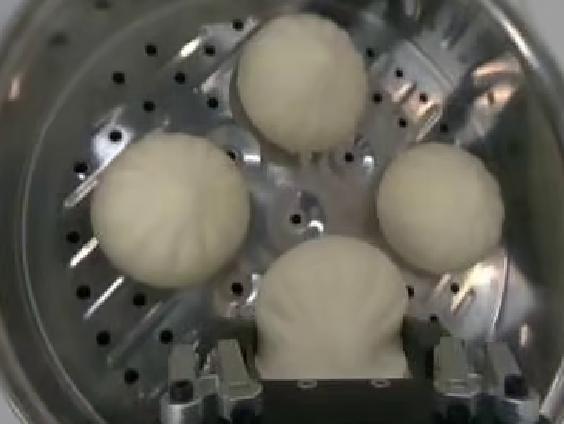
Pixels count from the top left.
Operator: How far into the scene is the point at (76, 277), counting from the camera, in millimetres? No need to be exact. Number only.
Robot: 257
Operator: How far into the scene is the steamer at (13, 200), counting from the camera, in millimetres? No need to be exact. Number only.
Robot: 232
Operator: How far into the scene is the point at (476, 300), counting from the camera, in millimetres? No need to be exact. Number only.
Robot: 291
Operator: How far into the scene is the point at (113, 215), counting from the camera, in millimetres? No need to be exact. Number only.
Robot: 231
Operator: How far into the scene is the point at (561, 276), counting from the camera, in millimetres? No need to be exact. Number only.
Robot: 266
